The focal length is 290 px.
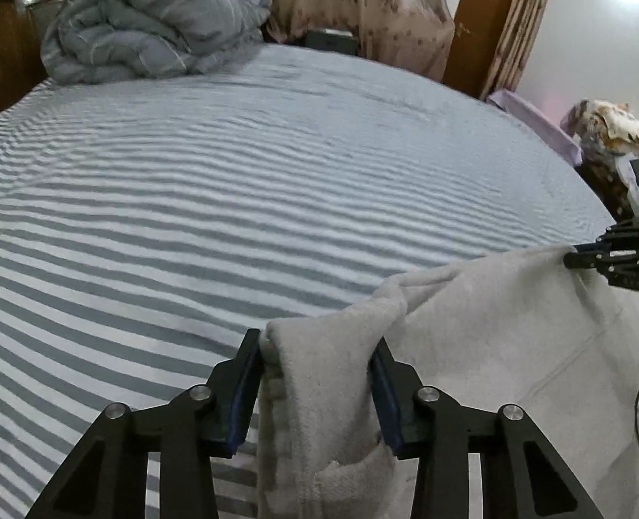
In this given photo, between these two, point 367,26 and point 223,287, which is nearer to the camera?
point 223,287

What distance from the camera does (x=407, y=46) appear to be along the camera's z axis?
226.6 centimetres

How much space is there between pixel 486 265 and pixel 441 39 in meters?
3.189

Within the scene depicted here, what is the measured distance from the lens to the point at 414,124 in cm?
46.9

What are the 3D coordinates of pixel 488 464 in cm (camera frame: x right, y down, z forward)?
(4.7, 5.6, 5.6)

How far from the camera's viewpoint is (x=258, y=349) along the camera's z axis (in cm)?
10.2

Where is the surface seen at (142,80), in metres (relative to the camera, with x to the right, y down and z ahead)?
(-0.348, -0.354, 0.422)

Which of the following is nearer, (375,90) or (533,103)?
(375,90)

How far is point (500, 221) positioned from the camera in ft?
1.027

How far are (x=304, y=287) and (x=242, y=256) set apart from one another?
1.91 inches

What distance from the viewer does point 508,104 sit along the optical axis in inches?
75.95

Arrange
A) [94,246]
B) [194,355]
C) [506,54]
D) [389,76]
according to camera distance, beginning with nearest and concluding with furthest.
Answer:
[194,355]
[94,246]
[389,76]
[506,54]

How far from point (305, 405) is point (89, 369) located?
0.130 m

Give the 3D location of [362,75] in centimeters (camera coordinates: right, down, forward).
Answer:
(11.9, -49.4, 67.2)

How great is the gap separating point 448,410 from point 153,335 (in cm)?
15.4

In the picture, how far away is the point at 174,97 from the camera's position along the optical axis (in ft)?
1.225

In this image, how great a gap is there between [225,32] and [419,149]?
17.70 inches

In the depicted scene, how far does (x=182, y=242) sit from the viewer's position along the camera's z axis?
19.5cm

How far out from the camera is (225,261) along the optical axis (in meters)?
0.192

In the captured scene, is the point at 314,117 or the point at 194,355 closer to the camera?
the point at 194,355

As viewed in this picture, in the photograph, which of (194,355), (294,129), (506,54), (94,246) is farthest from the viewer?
(506,54)

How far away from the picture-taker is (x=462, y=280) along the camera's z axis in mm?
204

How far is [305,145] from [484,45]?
3409 millimetres
